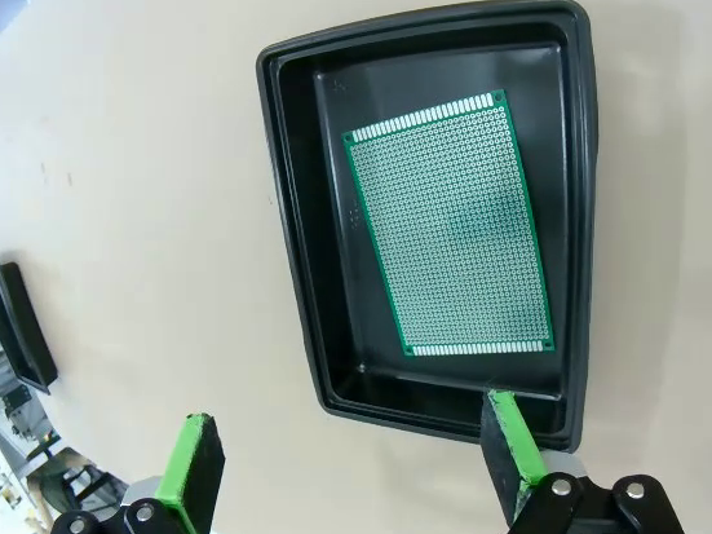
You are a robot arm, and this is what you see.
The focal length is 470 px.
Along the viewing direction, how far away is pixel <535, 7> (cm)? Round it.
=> ~13 centimetres
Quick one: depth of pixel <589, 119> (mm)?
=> ~141 millimetres
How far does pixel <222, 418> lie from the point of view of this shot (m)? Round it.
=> ~0.35 metres
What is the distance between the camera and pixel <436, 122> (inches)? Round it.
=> ~8 inches
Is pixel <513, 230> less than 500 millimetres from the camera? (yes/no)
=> yes
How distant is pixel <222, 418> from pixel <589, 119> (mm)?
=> ~332 millimetres
